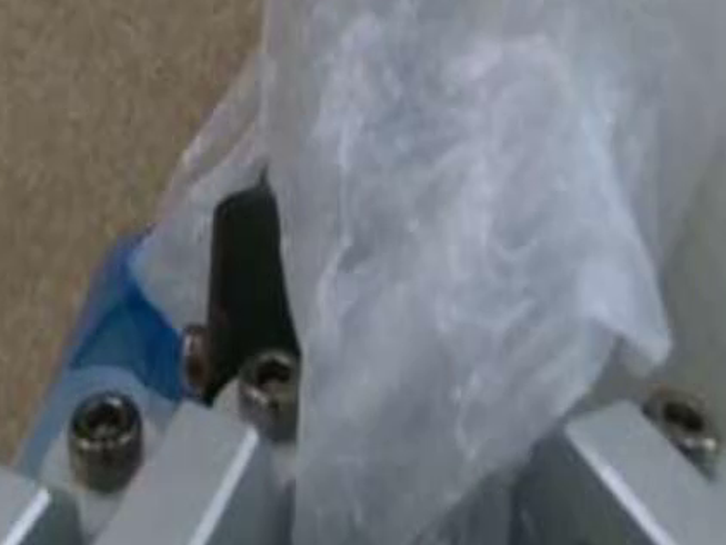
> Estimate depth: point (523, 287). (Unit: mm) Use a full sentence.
The distance from the camera to point (523, 287) is 97 millimeters.
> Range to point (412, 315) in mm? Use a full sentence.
The camera sees point (412, 315) at a depth of 97 millimeters.
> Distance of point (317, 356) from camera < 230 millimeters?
Yes.
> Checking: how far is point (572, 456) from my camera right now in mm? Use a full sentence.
The camera sees point (572, 456) at a depth of 92 millimeters.
